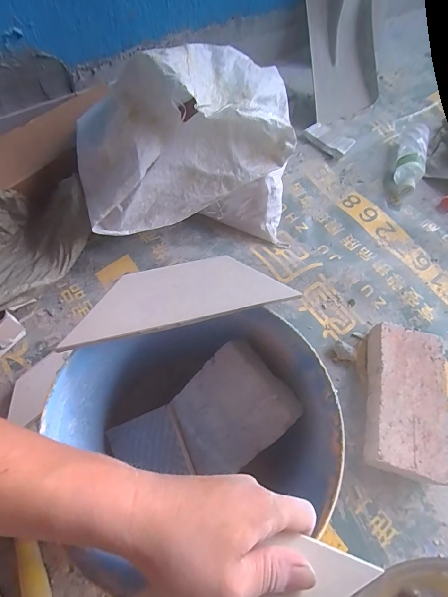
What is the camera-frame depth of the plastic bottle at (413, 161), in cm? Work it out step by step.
Edge pixels: (417, 123), (403, 198)
Physical span across the line of sight ≈ 17.2 cm
Apparent span = √((417 − 403)² + (198 − 123)²) = 76 px
Focal length ≈ 330 px
Depth = focal length × physical span ÷ apparent span = 330 × 17.2 ÷ 76 = 74.7 cm
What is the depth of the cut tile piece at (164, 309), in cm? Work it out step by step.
Edge pixels: (57, 346), (301, 293)
Physical span across the line of sight ≈ 22.7 cm
Apparent span = √((301 − 57)² + (346 − 293)²) = 250 px
Depth = focal length × physical span ÷ apparent span = 330 × 22.7 ÷ 250 = 30.0 cm
